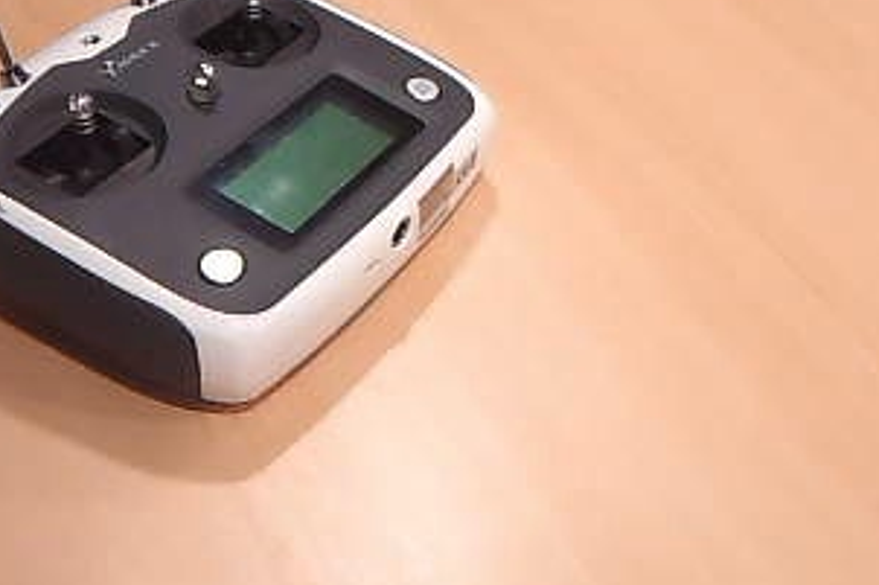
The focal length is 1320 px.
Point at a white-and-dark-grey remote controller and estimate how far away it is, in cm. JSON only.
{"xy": [193, 181], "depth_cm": 45.5}
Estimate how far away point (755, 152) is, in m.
0.57
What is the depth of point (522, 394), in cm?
45.1
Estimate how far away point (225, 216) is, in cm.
44.5
